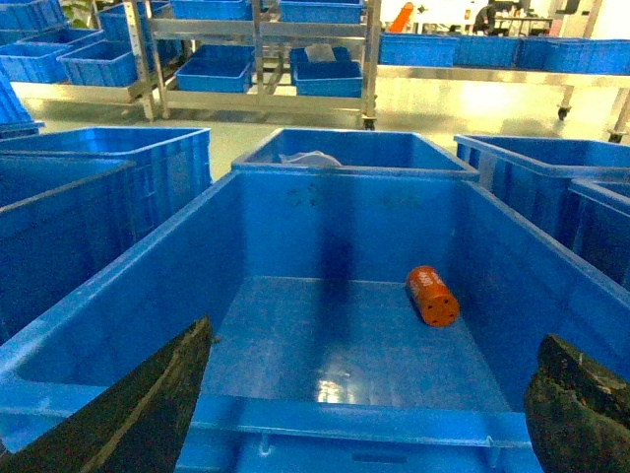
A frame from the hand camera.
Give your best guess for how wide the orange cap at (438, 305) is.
I'd say 4.3 centimeters.
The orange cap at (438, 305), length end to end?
Best guess, 8.1 centimeters.
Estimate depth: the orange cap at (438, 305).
The camera is 46.1 centimeters from the orange cap at (438, 305).
